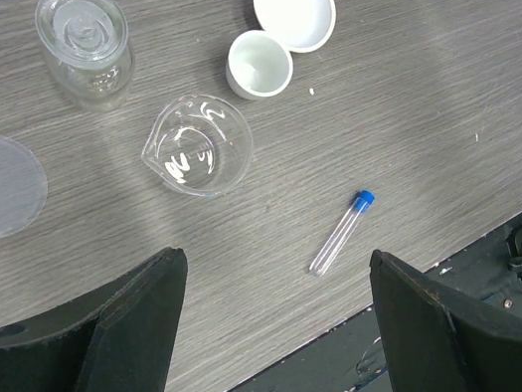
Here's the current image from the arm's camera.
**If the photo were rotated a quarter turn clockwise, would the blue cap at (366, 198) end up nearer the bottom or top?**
bottom

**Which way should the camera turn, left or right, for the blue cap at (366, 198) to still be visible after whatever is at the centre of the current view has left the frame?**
right

